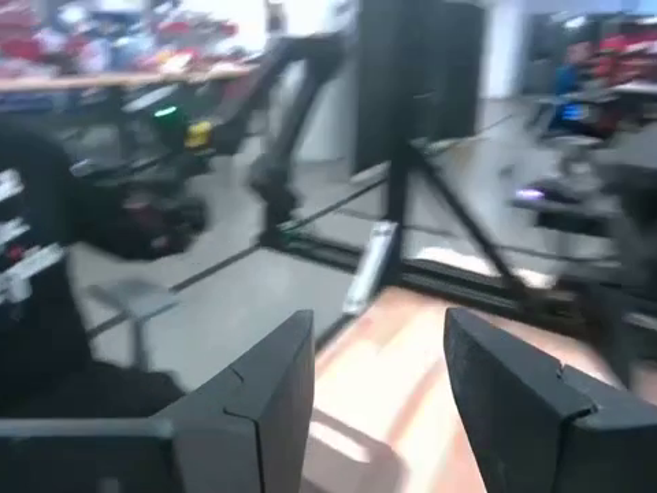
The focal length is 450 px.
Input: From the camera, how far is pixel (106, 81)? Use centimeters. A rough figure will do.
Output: Around 267cm.
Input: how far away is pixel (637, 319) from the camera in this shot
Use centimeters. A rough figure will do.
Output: Its depth is about 33cm.
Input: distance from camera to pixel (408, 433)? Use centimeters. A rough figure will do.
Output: About 45cm.
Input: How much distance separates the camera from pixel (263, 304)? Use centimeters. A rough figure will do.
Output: Roughly 223cm.
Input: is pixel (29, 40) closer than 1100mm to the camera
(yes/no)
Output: No.
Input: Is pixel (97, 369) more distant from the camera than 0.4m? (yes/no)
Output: Yes.
